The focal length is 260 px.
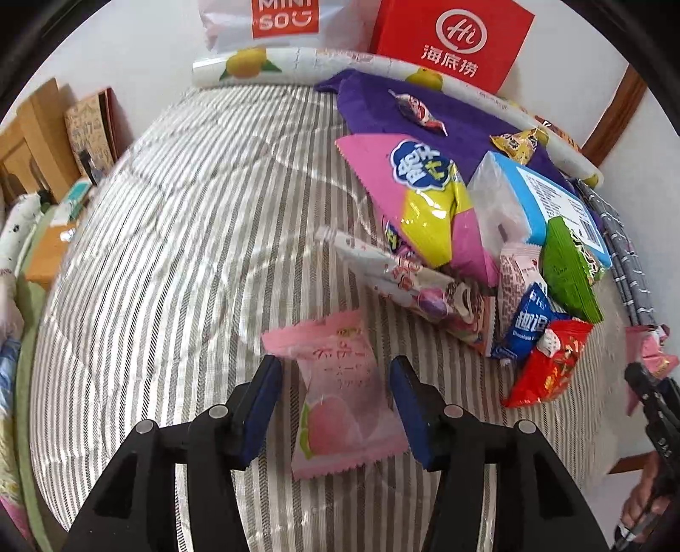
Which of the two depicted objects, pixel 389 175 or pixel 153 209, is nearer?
pixel 389 175

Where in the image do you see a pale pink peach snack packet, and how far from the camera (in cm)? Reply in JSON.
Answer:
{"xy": [340, 407], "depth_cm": 11.9}

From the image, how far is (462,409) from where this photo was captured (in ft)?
0.245

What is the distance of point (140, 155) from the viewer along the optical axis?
7.20 inches

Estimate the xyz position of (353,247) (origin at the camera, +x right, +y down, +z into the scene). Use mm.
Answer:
(8, -21, 113)

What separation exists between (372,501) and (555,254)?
17.5 centimetres

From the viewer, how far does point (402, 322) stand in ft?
0.475

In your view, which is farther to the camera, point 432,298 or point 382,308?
point 382,308

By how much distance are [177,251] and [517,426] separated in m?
0.193

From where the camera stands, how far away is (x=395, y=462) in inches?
4.36

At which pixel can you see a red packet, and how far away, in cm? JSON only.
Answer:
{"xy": [548, 364], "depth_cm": 10.7}

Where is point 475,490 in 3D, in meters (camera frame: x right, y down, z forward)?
(0.034, 0.047, 0.043)

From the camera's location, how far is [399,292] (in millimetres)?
121

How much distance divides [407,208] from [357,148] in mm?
55

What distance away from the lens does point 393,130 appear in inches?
9.21

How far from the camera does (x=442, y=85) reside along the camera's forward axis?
259 mm

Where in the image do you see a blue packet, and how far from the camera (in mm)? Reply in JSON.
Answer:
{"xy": [527, 326], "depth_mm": 121}

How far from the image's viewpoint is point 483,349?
13.9cm

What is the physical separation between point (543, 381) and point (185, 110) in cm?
43.6

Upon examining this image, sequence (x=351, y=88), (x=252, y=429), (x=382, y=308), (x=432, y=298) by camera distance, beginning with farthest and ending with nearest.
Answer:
(x=351, y=88) > (x=382, y=308) > (x=432, y=298) > (x=252, y=429)

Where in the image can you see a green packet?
(570,267)
